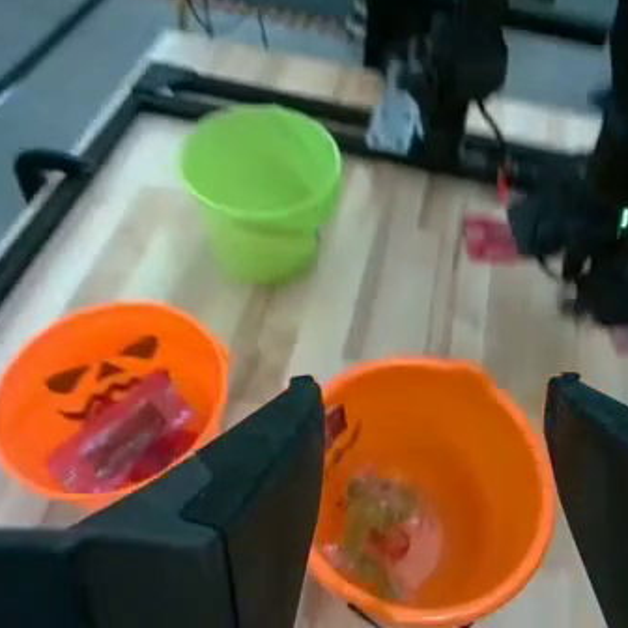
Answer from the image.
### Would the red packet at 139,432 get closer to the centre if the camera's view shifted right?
no

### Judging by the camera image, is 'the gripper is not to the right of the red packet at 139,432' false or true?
false

